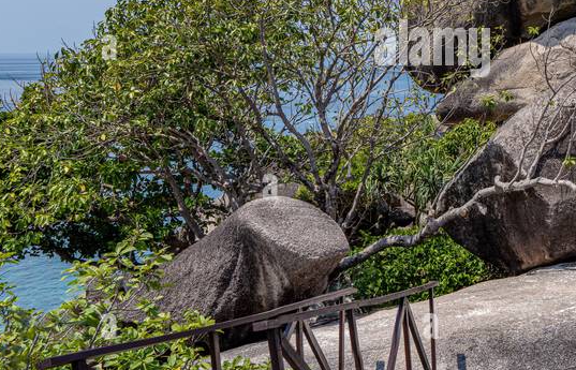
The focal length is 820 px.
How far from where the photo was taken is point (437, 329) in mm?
9877

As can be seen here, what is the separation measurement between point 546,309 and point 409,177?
7.12 meters

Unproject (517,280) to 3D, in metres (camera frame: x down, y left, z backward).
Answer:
(1.40, -3.31, -11.72)

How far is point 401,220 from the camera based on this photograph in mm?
17753

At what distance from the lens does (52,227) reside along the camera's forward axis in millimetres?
16073

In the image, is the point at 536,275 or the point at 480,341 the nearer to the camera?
the point at 480,341

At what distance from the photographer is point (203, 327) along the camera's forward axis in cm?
472

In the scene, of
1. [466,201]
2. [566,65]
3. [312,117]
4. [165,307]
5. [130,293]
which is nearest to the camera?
[130,293]

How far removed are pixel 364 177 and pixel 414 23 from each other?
3086 millimetres

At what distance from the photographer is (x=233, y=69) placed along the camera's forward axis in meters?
14.6

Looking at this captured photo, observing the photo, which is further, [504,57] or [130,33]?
[504,57]

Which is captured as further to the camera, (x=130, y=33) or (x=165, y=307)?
(x=130, y=33)

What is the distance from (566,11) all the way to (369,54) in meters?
9.87

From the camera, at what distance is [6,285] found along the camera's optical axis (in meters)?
6.76

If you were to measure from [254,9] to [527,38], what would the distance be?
36.1 ft

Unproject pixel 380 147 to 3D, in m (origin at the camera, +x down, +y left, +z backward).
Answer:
(-0.73, -1.80, -16.02)

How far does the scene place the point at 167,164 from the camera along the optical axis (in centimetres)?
1558

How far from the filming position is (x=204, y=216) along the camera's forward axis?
17.4 m

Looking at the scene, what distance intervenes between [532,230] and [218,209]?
674 cm

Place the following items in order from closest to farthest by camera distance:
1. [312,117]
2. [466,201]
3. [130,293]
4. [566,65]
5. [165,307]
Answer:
[130,293]
[165,307]
[466,201]
[312,117]
[566,65]

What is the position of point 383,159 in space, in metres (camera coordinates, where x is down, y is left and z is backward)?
(-0.51, -1.91, -16.41)

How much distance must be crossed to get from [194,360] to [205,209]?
9.22 m

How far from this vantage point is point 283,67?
14763mm
